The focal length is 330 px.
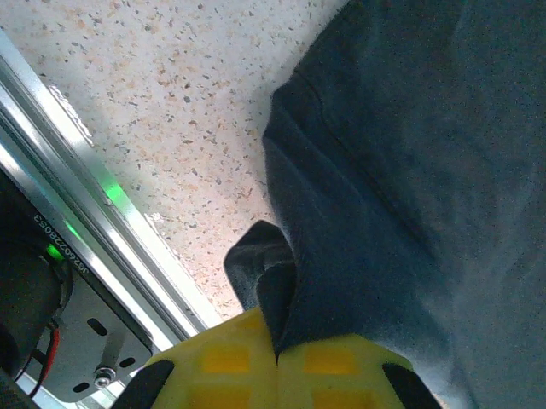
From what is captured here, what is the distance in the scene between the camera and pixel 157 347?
23.9 cm

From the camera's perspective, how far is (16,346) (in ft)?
0.473

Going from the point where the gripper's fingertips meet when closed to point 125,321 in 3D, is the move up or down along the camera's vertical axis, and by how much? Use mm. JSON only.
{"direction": "down", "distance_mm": 45}

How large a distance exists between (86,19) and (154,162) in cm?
7.6

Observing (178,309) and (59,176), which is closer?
(59,176)

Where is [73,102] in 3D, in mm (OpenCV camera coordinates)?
(-104, -53, 171)

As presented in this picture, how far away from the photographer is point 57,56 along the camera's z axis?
0.163 m

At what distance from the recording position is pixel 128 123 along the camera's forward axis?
0.593 ft

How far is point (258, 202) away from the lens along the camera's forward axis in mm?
214

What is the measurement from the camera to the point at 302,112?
18.8 centimetres

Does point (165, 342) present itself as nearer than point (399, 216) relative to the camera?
No

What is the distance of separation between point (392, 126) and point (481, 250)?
0.120 metres

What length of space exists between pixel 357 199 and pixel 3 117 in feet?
0.633

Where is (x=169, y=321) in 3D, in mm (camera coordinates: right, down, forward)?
(-75, 86, 240)

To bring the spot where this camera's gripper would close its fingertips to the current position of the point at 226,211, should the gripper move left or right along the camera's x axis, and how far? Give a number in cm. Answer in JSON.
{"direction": "left", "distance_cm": 3.1}

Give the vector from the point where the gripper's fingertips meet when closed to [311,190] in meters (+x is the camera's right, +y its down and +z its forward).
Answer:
(0.018, -0.041, 0.075)

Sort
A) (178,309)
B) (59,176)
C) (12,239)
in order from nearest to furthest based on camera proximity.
1. (12,239)
2. (59,176)
3. (178,309)

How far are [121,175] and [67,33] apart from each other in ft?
0.243

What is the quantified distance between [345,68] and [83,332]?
234mm

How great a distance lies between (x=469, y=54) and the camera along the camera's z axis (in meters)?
0.196

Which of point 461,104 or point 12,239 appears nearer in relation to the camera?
point 12,239

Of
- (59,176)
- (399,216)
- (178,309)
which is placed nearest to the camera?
(59,176)

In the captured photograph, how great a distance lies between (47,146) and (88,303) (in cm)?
9.9

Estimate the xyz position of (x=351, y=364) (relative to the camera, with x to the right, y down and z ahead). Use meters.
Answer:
(0.015, 0.032, 0.065)

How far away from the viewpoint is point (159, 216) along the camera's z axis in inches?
7.98

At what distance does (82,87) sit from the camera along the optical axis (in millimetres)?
170

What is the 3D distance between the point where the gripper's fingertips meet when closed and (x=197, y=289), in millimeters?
146
